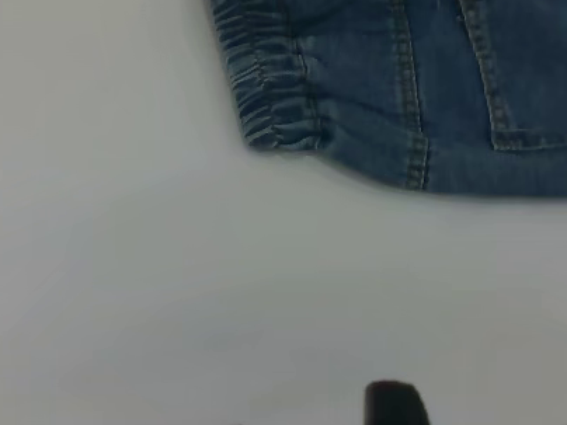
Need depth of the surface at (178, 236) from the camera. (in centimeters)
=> ~45.9 centimeters
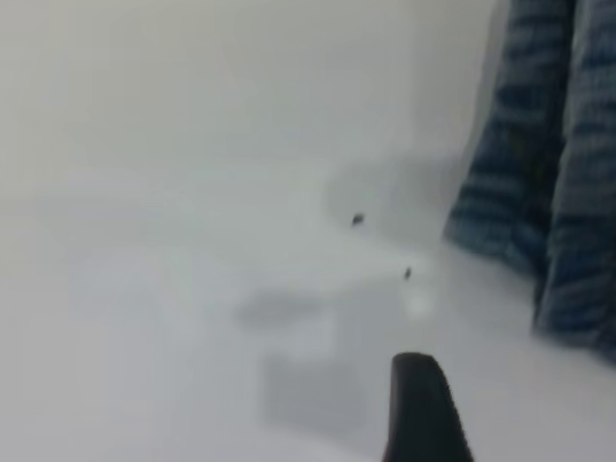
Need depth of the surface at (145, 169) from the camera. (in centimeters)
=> ~24.5 centimeters
